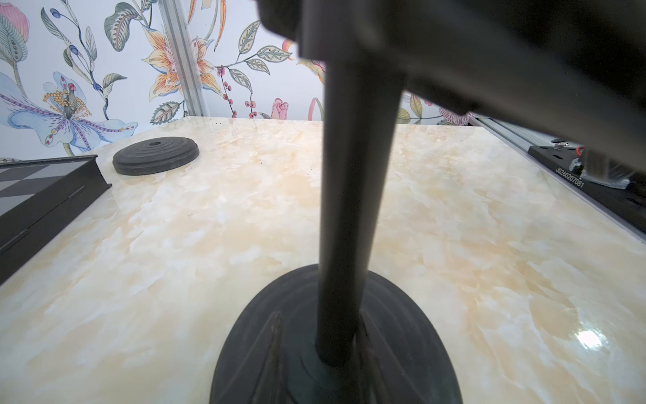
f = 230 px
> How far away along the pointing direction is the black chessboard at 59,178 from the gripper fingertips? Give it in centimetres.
The black chessboard at 59,178 is 14.0 centimetres ahead.
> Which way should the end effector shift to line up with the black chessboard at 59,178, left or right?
Left, I think.
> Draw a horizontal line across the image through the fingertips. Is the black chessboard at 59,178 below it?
No.
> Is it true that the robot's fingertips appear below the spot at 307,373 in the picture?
No.
